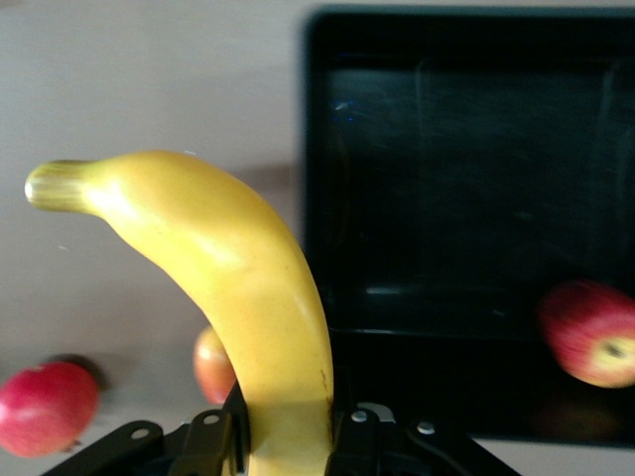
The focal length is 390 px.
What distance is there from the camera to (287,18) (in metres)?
0.253

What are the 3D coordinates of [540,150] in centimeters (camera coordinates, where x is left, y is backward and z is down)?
(-15.6, -27.0, -6.5)

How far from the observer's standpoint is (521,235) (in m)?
0.294

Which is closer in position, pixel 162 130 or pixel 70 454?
pixel 162 130

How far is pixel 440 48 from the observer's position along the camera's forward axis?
9.63 inches

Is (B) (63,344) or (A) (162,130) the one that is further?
(B) (63,344)

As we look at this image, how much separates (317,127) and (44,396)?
0.320 metres

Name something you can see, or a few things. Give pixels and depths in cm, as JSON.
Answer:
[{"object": "banana", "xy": [247, 289], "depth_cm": 11.2}]

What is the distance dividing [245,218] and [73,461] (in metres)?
0.077

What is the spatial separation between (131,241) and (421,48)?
217mm

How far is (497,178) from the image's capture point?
0.915ft

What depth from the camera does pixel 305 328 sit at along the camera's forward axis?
117 millimetres

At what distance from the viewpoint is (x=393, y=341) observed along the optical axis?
0.330 m

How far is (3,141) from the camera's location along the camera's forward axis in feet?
0.975

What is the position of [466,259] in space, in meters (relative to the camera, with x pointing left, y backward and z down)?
(-0.116, -0.304, 0.013)

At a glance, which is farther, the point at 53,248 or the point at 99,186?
the point at 53,248

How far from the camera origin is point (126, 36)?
0.263 meters
